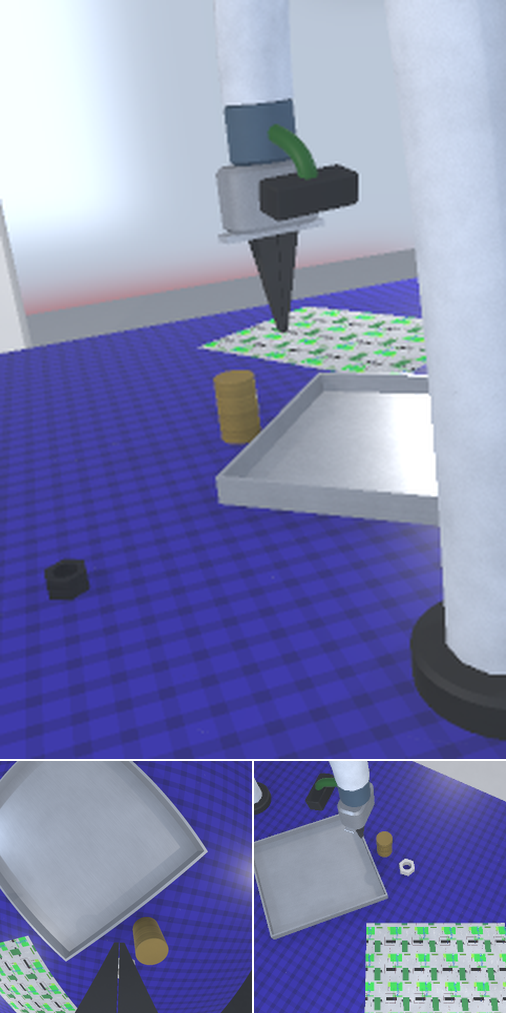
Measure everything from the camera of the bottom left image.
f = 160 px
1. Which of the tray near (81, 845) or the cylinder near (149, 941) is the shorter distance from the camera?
The cylinder is closer to the camera.
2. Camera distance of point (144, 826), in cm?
I'd estimate 18.7 centimetres.
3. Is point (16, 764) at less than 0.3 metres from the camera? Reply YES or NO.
YES
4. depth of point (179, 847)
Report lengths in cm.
I'd estimate 19.3 centimetres.
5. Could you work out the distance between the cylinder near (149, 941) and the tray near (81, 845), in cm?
Close to 13.5 centimetres.
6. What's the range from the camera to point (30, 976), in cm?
It's roughly 24.0 centimetres from the lens.
